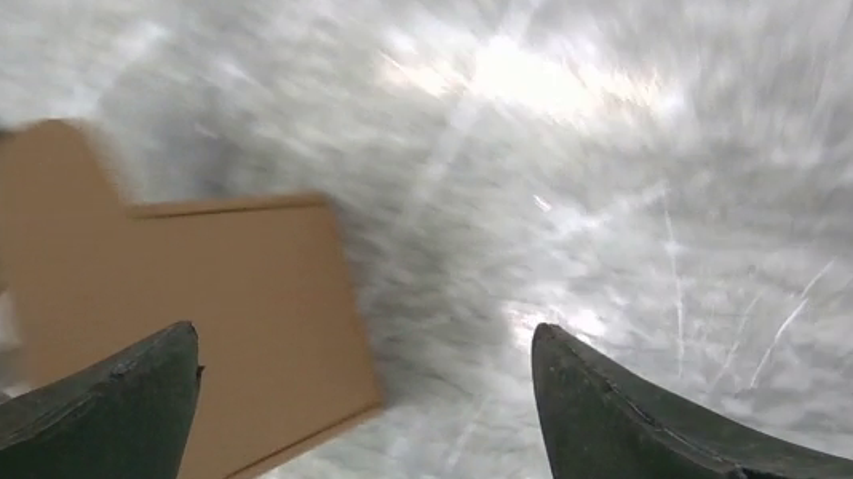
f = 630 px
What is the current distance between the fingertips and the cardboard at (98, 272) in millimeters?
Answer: Roughly 116 millimetres.
